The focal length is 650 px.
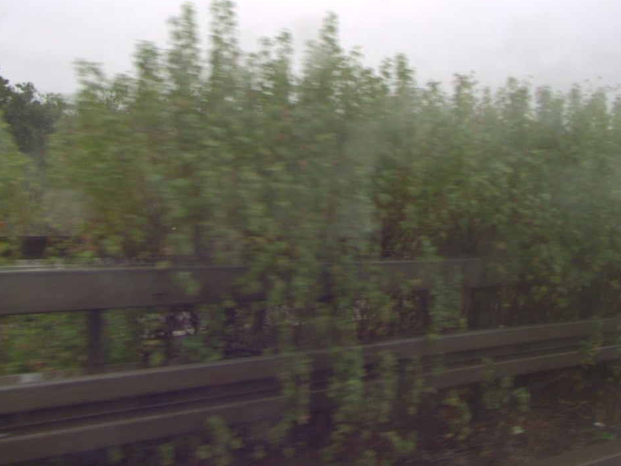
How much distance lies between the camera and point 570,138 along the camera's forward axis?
4440 mm

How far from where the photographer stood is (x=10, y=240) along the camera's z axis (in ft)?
14.6

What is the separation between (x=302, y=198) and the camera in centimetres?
281

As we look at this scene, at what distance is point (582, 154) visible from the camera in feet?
14.5

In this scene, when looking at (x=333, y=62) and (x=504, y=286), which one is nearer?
(x=333, y=62)

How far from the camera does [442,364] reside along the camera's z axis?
3962 mm

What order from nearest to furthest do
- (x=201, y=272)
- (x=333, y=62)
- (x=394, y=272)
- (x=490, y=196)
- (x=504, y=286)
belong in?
(x=201, y=272), (x=333, y=62), (x=394, y=272), (x=490, y=196), (x=504, y=286)

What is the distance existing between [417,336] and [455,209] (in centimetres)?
78

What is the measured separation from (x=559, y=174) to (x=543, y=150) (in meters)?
0.28

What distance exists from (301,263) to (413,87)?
1.42m

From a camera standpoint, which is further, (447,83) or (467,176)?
(447,83)

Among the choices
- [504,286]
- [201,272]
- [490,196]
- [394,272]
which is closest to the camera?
[201,272]

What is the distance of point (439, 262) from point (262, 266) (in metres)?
1.25

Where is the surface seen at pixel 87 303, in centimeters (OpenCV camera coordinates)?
(-98, 30, 278)

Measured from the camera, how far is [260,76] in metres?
3.15

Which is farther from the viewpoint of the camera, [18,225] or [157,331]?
[18,225]

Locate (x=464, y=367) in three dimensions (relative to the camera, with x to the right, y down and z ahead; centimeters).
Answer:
(91, 77, 407)

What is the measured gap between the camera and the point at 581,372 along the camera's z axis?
4.75 metres

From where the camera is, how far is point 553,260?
4201mm

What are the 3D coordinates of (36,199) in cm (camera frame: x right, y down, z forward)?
(-211, -24, 481)

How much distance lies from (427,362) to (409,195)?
0.94 meters

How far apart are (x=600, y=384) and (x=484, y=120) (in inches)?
79.9

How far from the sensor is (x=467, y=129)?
4.41 metres
